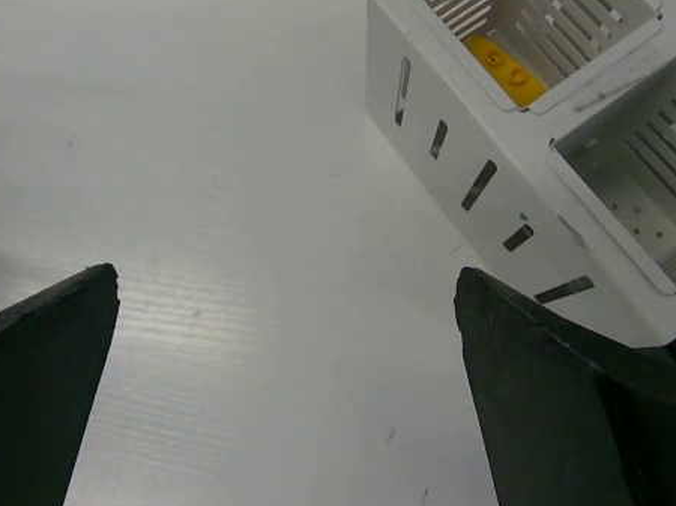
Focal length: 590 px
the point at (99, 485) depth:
34 cm
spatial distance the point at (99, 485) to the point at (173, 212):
17 cm
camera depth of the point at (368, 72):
33 cm
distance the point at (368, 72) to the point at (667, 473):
29 cm
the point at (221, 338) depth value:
36 cm
